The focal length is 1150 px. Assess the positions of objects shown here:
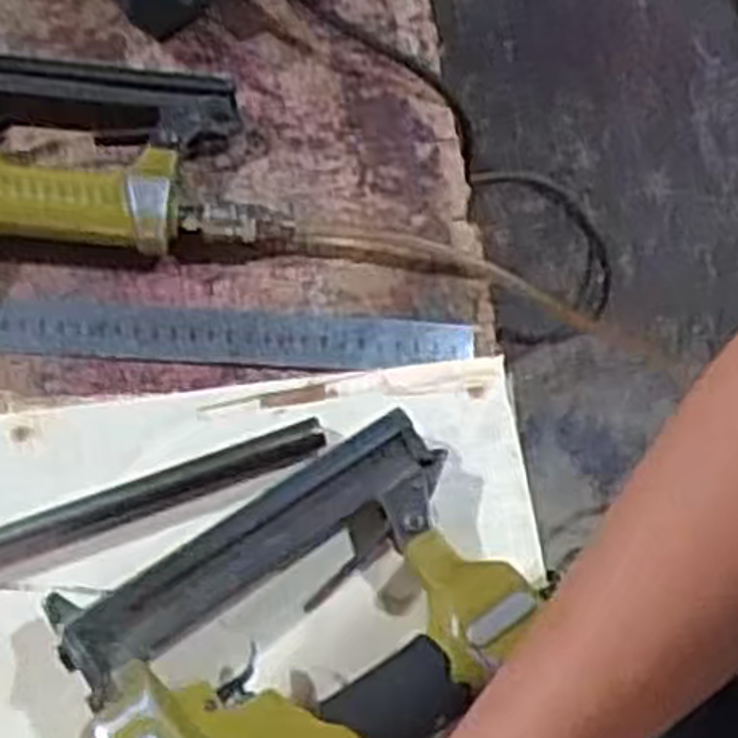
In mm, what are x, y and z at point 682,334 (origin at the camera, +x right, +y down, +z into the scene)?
(376, -41, 1414)

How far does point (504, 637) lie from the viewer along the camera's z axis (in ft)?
1.575

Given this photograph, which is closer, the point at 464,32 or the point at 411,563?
the point at 411,563

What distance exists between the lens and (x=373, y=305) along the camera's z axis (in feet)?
2.008

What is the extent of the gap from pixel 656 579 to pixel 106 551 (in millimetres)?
269

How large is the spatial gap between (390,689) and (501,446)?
0.133 meters

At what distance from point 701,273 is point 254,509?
1061mm

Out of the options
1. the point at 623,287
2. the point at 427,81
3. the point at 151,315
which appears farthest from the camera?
the point at 623,287

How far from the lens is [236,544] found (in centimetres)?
50.2

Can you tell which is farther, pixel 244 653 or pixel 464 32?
pixel 464 32

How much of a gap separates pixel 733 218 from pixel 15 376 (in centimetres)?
110.5

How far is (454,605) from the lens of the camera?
0.488m

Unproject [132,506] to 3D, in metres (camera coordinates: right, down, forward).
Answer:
(-0.108, 0.062, 0.517)

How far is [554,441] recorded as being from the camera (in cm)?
136.8

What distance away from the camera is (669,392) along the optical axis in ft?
4.507

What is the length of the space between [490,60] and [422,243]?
3.339 feet

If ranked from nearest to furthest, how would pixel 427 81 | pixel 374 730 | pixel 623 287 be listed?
pixel 374 730, pixel 427 81, pixel 623 287

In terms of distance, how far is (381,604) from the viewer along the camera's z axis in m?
0.524

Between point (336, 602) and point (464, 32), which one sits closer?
point (336, 602)

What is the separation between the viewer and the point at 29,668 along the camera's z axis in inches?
19.57

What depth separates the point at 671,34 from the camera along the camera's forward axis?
5.105 feet

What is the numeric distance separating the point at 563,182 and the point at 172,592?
3.631ft

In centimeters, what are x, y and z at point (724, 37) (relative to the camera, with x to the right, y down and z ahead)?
(45.8, -42.7, 154.5)
